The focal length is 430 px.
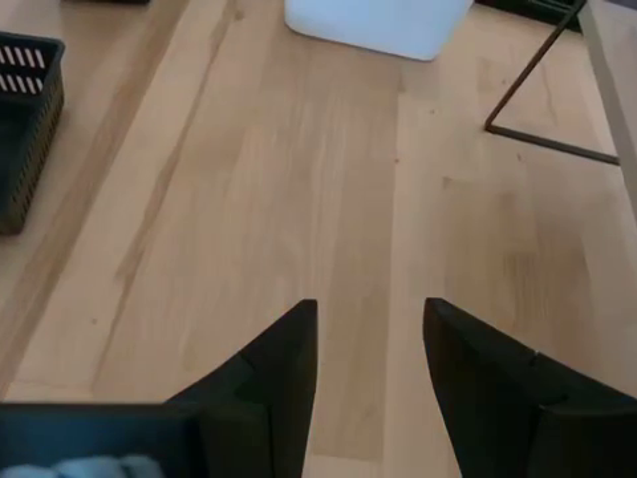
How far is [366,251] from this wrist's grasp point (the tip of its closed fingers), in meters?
0.238

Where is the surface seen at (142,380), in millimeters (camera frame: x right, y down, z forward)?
(-111, 89, 271)

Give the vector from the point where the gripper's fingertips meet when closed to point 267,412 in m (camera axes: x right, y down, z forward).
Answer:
(-0.019, 0.004, -0.053)

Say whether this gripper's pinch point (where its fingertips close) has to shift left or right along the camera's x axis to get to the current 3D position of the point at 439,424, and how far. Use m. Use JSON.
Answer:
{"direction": "right", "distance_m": 0.071}

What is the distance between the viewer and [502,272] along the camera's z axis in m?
0.361

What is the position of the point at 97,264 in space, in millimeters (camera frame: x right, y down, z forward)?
(-153, 18, 299)

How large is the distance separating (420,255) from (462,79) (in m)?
0.236

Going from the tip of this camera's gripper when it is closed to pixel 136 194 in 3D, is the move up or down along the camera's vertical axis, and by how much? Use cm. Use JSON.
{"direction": "up", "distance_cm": 5.3}

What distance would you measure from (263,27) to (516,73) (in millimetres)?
294

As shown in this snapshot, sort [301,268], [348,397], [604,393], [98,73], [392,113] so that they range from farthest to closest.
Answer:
1. [392,113]
2. [98,73]
3. [301,268]
4. [348,397]
5. [604,393]

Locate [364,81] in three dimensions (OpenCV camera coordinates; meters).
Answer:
(0.047, -0.161, 0.437)

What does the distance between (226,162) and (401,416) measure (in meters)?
0.238

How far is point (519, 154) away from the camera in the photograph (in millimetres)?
432

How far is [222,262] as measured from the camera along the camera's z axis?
0.318 meters

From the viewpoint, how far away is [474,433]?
76mm

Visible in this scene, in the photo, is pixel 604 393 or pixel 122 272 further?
pixel 122 272

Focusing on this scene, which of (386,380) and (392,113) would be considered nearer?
(386,380)

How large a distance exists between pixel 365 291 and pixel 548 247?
0.184 meters

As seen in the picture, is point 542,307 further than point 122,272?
Yes

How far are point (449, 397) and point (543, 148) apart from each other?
0.432m

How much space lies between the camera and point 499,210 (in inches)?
15.44

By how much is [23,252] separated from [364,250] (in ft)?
0.800

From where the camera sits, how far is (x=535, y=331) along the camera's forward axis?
340 millimetres

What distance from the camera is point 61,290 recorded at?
28.7 cm

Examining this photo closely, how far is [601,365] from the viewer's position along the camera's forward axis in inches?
13.26

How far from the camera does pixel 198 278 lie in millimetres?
309

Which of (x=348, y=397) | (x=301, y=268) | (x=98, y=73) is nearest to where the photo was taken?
(x=348, y=397)
